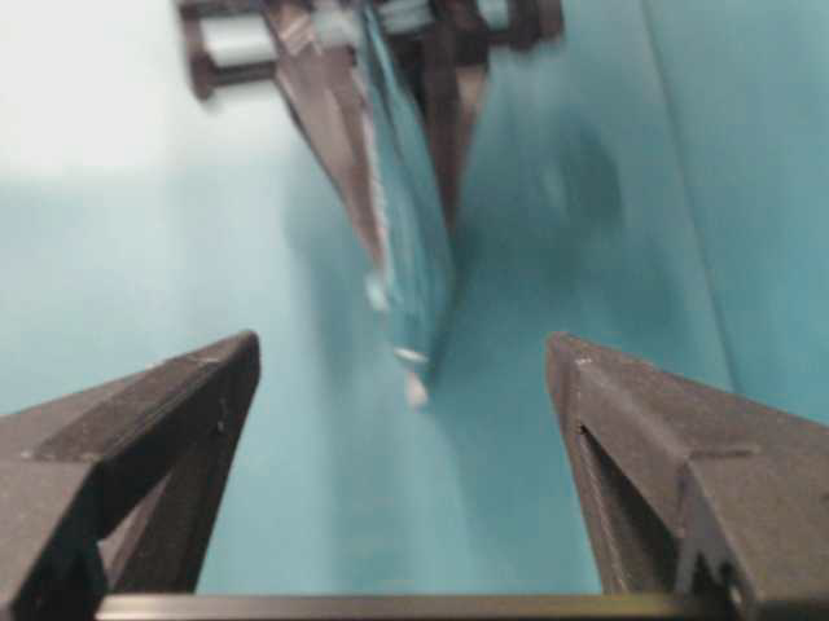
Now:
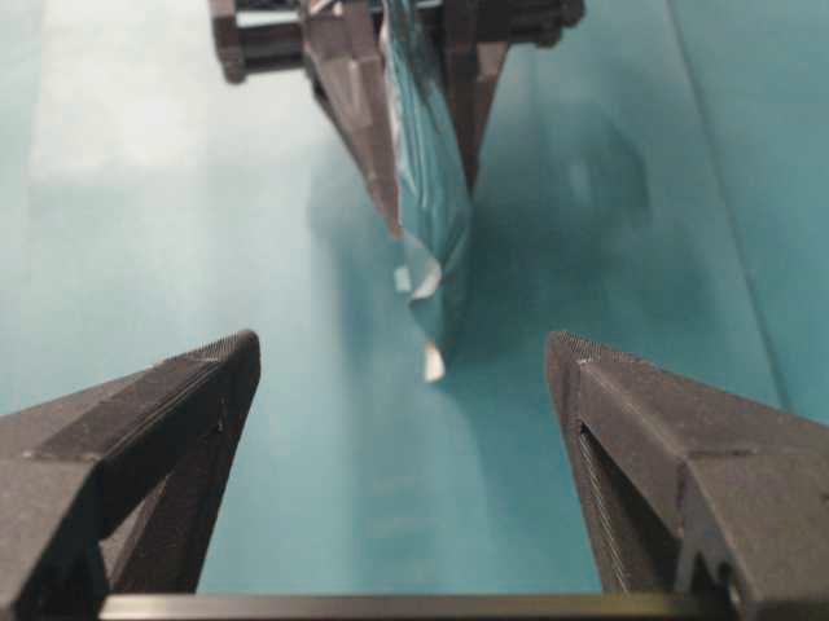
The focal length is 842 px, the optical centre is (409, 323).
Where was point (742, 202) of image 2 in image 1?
[714, 212]
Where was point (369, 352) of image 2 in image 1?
[349, 370]
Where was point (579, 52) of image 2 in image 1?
[553, 53]
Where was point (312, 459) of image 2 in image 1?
[297, 479]
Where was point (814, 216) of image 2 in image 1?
[782, 227]
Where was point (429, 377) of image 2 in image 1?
[409, 396]
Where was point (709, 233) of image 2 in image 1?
[681, 245]
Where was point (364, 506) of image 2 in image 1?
[349, 524]
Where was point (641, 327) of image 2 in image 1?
[615, 342]
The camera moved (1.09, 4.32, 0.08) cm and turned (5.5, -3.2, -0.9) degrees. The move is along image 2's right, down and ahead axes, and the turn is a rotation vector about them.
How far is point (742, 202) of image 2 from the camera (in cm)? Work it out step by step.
Match in image 1: (714, 212)
Lens distortion: small
Corrected for the turn = (714, 212) rotated by (-5.5, 3.2, 0.9) degrees = (767, 297)
Shift in y = 297 - 202 = 95 px
Pixels from centre = 297 - 323 = -26 px
Depth = (focal length * move down - pixels from centre * move ahead) / shift = (842 * 4.32 - (-26) * 0.08) / 95 = (3637.44 - (-2.08)) / 95 = 3639.52 / 95 = 38.3 cm
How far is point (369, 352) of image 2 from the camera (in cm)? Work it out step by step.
Match in image 1: (349, 370)
Lens distortion: small
Corrected for the turn = (349, 370) rotated by (-5.5, 3.2, 0.9) degrees = (394, 451)
Shift in y = 451 - 352 = 99 px
Pixels from centre = 451 - 323 = 128 px
Depth = (focal length * move down - pixels from centre * move ahead) / shift = (842 * 4.32 - 128 * 0.08) / 99 = (3637.44 - 10.24) / 99 = 3627.2 / 99 = 36.6 cm
